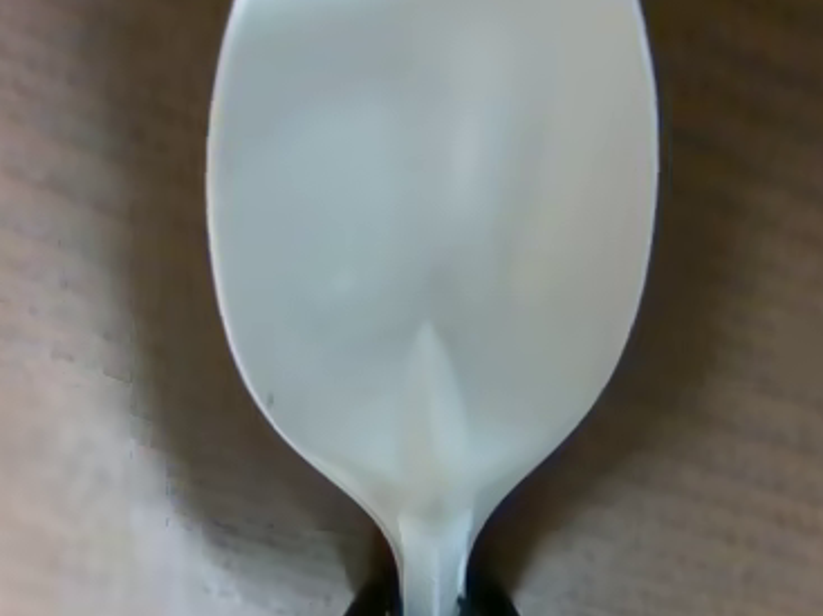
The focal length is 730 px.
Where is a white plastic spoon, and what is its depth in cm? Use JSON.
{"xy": [433, 133], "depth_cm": 6.6}
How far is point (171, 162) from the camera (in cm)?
7.0
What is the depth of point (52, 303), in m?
0.077
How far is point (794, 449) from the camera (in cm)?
8.6
